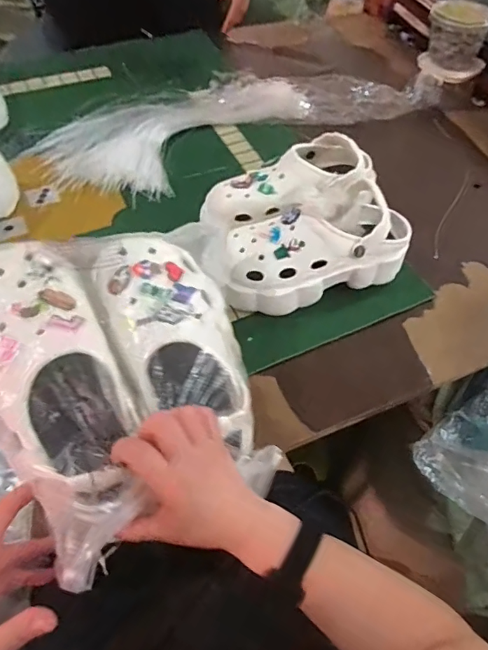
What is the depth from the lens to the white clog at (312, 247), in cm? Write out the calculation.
Opposite edges: (226, 287), (409, 223)
True size across the view: about 26.1 cm
Apparent size = sqrt((409 - 226)^2 + (287 - 223)^2) = 194 px
Focal length: about 460 px
Distance = focal length * true size / apparent size = 460 * 26.1 / 194 = 61.9 cm
